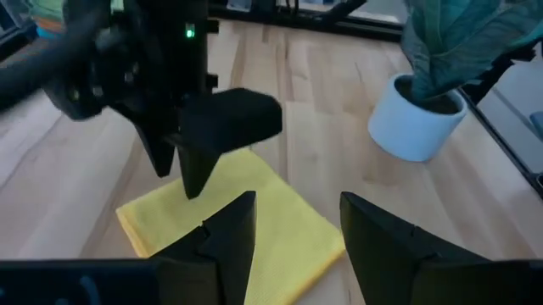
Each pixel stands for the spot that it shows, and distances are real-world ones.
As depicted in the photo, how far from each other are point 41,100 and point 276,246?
345mm

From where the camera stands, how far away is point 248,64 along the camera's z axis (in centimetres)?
46.7

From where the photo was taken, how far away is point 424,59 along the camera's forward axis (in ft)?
0.979

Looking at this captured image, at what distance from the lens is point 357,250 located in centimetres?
8.8

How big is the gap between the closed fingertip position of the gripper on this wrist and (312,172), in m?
0.214

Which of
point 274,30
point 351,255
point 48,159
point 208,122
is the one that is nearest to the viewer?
point 351,255

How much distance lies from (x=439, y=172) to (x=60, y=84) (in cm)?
39.0

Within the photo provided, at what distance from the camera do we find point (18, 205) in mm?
245

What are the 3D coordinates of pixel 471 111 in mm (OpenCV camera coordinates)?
(335, -74, 462)

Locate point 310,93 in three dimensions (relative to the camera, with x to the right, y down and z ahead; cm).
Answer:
(5.7, -9.7, 43.3)

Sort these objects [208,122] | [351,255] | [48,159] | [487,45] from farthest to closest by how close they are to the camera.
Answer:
[48,159], [487,45], [208,122], [351,255]

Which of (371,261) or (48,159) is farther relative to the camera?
(48,159)

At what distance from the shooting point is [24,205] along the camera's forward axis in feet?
0.805

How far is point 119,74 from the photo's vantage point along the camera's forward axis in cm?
16.4

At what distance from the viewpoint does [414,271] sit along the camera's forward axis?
2.32 inches

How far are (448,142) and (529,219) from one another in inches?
5.08

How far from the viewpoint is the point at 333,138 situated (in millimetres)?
366

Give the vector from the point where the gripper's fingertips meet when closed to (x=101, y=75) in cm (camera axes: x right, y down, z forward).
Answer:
(-10.9, -6.4, 4.7)

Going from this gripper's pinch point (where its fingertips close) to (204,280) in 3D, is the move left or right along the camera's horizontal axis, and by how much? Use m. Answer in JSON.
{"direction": "left", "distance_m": 0.023}

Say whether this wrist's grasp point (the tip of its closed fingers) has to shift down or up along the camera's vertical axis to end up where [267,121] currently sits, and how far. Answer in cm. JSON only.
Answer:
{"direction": "up", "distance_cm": 4.1}

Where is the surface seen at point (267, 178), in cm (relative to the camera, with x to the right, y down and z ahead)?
(-0.6, 2.4, 28.8)

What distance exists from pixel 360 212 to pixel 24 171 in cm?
32.9

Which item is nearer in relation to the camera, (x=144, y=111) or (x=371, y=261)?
(x=371, y=261)

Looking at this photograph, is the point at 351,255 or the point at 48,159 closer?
the point at 351,255

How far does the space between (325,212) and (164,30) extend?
0.709 feet

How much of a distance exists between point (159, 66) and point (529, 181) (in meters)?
0.458

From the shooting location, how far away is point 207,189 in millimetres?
270
